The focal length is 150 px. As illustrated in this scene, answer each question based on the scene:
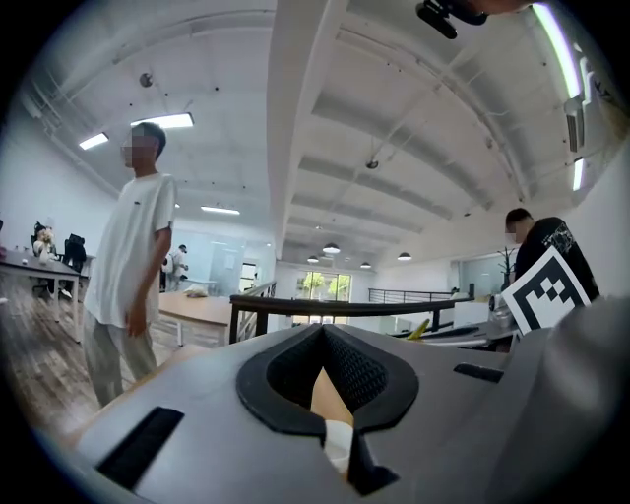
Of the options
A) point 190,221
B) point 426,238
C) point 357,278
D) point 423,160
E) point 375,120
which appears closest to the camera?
point 375,120

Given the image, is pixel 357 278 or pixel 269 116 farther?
pixel 357 278

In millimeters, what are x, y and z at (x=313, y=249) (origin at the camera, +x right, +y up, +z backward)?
(-130, 74, -6237)

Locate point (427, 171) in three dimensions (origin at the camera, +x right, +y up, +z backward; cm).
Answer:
(235.5, 169.2, -249.9)

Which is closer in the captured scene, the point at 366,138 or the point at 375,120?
the point at 375,120

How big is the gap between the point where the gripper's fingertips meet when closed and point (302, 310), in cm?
65.3

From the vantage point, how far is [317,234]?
5.897 meters

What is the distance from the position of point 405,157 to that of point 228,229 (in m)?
5.147

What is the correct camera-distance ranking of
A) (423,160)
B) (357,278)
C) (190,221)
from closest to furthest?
(423,160) → (190,221) → (357,278)

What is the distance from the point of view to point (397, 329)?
206.64 inches

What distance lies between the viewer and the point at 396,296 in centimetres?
536.7

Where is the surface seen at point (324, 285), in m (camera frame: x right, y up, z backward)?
(0.314, -1.412, -5.934)

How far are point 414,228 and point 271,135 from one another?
18.313 feet

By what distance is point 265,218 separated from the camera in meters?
4.623

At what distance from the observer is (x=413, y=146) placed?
1.979 m

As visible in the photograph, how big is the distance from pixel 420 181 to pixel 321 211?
2.816m

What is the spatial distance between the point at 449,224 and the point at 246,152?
640.0 centimetres

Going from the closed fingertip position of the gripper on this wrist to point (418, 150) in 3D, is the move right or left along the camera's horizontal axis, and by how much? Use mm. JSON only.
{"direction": "right", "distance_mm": 1790}

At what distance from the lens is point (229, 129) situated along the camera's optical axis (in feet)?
6.638

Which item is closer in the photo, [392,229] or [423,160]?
[423,160]

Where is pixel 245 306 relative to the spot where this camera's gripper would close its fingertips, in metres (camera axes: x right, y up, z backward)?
(-0.347, -0.211, -0.537)

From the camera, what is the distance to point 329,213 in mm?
4581

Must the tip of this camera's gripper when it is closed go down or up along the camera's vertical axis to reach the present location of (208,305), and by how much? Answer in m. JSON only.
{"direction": "down", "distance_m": 0.451}

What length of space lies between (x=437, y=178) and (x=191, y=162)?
5.854 meters

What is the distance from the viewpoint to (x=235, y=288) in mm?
4105

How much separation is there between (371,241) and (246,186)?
4983 mm

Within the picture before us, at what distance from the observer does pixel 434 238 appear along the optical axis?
4.531m
